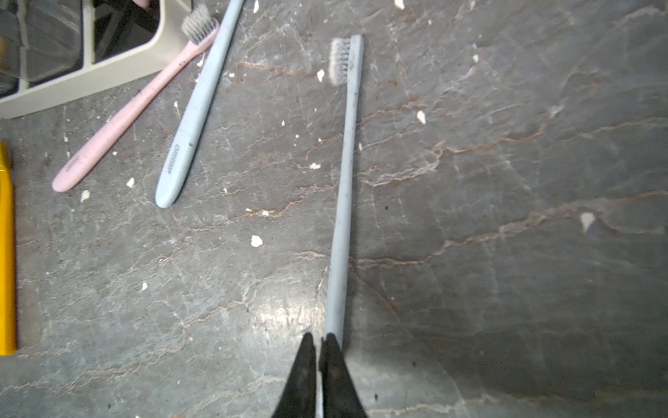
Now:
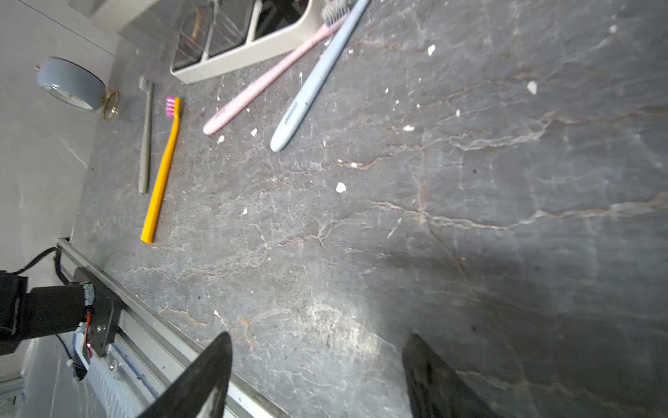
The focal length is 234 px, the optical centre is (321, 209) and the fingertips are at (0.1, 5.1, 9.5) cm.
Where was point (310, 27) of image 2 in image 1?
[173, 44]
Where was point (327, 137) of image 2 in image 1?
[227, 183]
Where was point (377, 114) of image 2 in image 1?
[279, 151]
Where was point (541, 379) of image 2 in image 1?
[473, 394]
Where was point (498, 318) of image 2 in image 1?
[431, 348]
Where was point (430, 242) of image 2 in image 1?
[360, 287]
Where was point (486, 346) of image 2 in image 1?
[426, 377]
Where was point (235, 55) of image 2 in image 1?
[72, 81]
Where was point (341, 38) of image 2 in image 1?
[216, 58]
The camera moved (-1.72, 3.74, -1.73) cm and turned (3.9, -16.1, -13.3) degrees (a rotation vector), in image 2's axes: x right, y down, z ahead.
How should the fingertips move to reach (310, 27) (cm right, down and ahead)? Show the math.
In image 1: (173, 44)
Lens distortion: small, but non-square pixels can throw off triangulation
Depth by eye ≈ 19.2 cm
Right of the camera ≈ -0.9 cm
Down from the camera ≈ -13.9 cm
Offset = (right, down, depth) - fingertips = (-0.9, -13.9, 19.2) - (0.1, 5.1, 9.5) = (-1.0, -19.0, 9.7) cm
Between the fingers? no
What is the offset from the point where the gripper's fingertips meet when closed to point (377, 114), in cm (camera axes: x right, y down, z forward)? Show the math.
In image 1: (279, 151)
Lens distortion: small
With the camera's turn undone = (279, 151) rotated by (-3.9, 16.1, 13.3) degrees = (357, 167)
Parallax in y = 167 - 114 = 53 px
Pixels from centre = 167 - 209 = -42 px
Depth = (focal length · move down - pixels from centre · move ahead) / parallax = (234 · 3.74 - (-42) · (-1.73)) / 53 = (875.16 - 72.66) / 53 = 802.5 / 53 = 15.1 cm
Right of the camera ≈ 3.6 cm
Down from the camera ≈ -5.7 cm
Offset = (right, down, depth) - fingertips = (3.6, -5.7, 15.1) - (0.1, 5.1, 9.5) = (3.5, -10.8, 5.6) cm
Between the fingers? no
